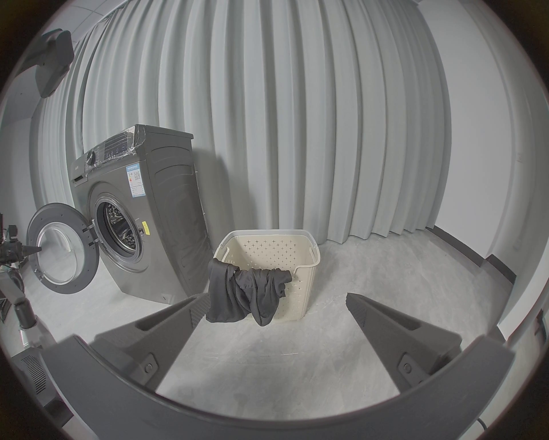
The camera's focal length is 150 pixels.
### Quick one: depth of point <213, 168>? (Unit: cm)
Point <213, 168> has a depth from the camera of 91.7 cm.

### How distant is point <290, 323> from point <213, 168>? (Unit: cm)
Measured point to point, point <213, 168> and point <290, 323> are 100.2 cm apart.

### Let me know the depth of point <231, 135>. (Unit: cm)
In this image, the depth of point <231, 135> is roughly 80.7 cm.

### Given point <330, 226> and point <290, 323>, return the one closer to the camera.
Between point <330, 226> and point <290, 323>, the lens is nearest to point <290, 323>.

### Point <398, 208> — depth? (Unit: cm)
From the lens, point <398, 208> is about 109.6 cm away.

